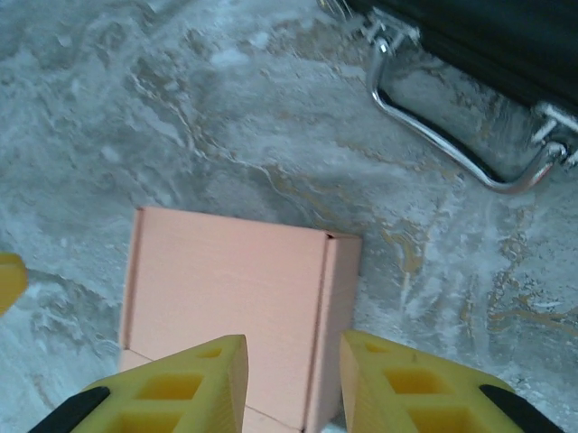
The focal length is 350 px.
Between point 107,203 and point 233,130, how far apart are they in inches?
6.33

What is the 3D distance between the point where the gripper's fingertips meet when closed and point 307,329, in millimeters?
86

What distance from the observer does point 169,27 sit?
1.027 ft

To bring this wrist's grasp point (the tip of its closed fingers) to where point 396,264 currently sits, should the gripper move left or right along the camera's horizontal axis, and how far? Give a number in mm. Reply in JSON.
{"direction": "right", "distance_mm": 58}

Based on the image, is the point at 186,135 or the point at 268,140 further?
the point at 186,135

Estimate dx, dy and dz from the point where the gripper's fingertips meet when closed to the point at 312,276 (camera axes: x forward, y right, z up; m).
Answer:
(0.084, 0.010, 0.005)

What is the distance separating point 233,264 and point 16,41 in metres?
0.503

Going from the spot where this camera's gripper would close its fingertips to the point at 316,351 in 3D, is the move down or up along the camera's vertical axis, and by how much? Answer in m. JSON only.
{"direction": "down", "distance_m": 0.031}

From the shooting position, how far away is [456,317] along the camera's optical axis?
180mm

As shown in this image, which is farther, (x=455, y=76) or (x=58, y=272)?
(x=58, y=272)

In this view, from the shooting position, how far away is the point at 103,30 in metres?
0.367

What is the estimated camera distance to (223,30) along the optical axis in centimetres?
27.9

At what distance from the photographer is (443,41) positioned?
0.156 m

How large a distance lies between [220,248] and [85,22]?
1.146 feet

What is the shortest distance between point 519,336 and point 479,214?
0.061 metres

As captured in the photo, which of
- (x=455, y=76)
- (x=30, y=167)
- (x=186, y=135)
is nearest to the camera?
(x=455, y=76)

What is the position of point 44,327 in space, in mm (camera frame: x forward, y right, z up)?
(379, -267, -121)

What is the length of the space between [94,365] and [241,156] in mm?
248

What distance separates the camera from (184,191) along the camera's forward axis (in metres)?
0.286

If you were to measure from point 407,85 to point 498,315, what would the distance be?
0.433 feet

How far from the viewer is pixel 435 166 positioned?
0.625 ft

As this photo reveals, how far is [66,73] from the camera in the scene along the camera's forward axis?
15.69 inches

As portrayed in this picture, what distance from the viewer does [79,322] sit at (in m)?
0.346

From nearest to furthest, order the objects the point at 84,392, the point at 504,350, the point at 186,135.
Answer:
the point at 84,392, the point at 504,350, the point at 186,135

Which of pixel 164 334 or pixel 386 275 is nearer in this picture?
pixel 386 275

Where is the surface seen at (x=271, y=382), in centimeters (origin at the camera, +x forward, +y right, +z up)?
(18.4, -1.0, -8.7)

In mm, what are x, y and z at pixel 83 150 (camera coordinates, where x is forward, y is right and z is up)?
(368, -217, 70)
